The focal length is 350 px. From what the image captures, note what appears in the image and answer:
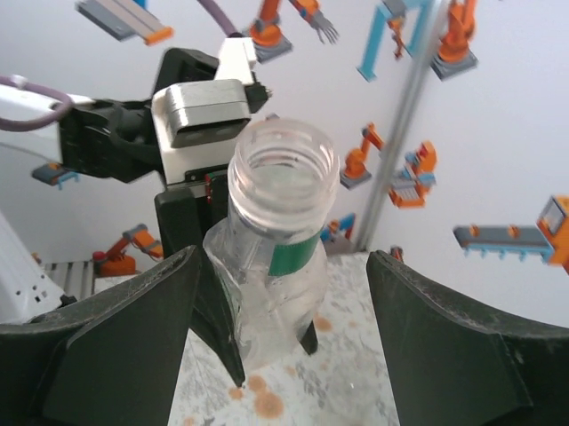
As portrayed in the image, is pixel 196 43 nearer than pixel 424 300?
No

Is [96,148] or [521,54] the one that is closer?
[96,148]

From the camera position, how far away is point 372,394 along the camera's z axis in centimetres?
59.9

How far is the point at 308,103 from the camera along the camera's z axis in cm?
79.7

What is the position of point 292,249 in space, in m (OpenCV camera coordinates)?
(0.003, 0.015, 0.136)

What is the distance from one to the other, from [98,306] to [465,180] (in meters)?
0.830

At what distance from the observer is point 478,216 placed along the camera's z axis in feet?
2.466

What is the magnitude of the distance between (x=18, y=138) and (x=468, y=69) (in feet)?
2.682

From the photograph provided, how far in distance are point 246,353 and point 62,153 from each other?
0.236 m

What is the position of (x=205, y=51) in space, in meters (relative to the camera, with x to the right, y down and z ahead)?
(-0.148, -0.297, 0.642)

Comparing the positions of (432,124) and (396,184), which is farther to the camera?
(396,184)

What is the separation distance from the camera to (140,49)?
1.964ft

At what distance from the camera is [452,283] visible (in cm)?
81.5

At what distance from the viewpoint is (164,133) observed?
20.4 cm

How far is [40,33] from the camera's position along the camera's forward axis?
0.541 meters

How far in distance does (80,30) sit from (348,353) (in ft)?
2.399

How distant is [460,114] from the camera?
782mm

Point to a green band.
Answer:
(298, 252)
